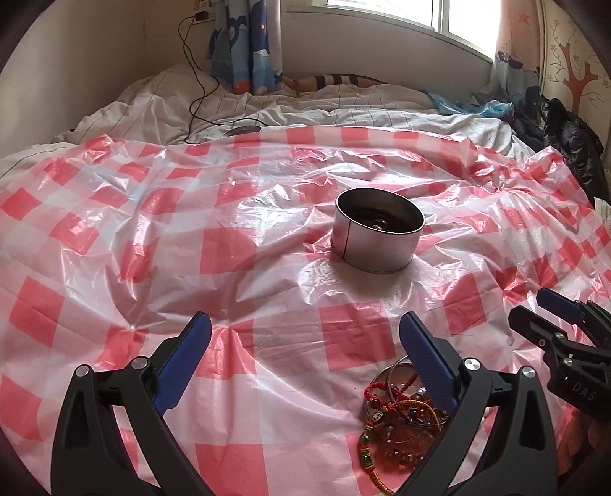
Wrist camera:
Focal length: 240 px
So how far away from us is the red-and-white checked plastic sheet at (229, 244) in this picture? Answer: roughly 23.1 centimeters
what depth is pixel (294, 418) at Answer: roughly 13.2 centimeters
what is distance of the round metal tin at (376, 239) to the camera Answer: roughly 21.0 centimeters
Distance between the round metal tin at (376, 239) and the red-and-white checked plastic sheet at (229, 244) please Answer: roughly 14.4 centimeters
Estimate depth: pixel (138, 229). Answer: roughly 24.4 centimeters
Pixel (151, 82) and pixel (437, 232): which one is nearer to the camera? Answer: pixel (437, 232)
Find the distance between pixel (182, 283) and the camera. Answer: roughly 20.2 centimeters
